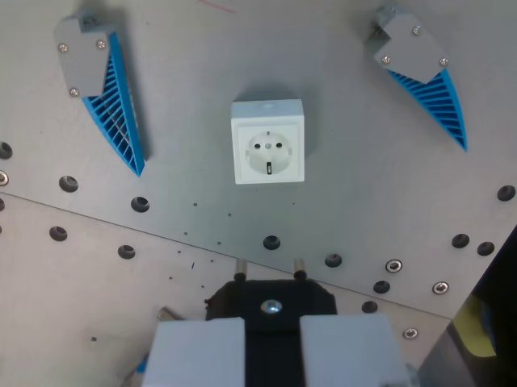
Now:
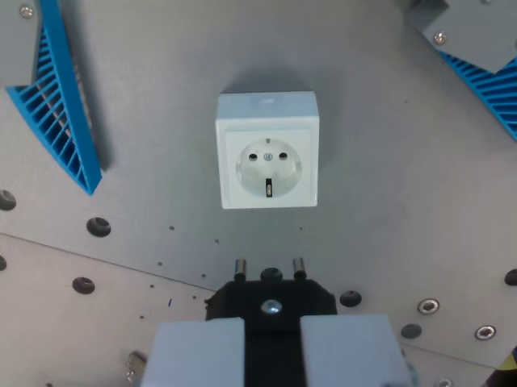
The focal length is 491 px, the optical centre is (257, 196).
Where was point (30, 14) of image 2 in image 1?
[103, 46]
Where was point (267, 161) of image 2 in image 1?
[268, 149]
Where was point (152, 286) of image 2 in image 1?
[179, 252]
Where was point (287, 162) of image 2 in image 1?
[282, 149]
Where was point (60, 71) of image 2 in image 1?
[120, 86]
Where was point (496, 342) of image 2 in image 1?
[449, 296]
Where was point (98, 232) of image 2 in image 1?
[139, 209]
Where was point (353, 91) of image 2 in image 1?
[329, 98]
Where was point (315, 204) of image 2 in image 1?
[303, 180]
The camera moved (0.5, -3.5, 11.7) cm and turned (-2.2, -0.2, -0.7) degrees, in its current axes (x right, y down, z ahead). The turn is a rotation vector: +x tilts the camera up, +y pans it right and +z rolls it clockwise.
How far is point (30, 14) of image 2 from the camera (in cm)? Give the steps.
In image 1: (103, 46)
Lens distortion: small
Corrected for the turn = (103, 46) rotated by (2.2, 0.2, 0.7) degrees = (105, 23)
Parallax in x = 105 - 30 = 75 px
Pixels from centre = 105 - 257 = -152 px
Depth = (focal length × move right - pixels from centre × move ahead) / parallax = (491 × 0.5 - (-152) × 11.7) / 75 = (245.5 - (-1778.4)) / 75 = 2023.9 / 75 = 27.0 cm
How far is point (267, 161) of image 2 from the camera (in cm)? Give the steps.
In image 1: (268, 149)
Lens distortion: small
Corrected for the turn = (268, 149) rotated by (2.2, 0.2, 0.7) degrees = (270, 130)
Parallax in y = 130 - 161 = -31 px
Pixels from centre = 130 - 196 = -66 px
Depth = (focal length × move down - pixels from centre × move ahead) / parallax = (491 × (-3.5) - (-66) × 11.7) / (-31) = (-1718.5 - (-772.2)) / (-31) = -946.3 / (-31) = 30.5 cm
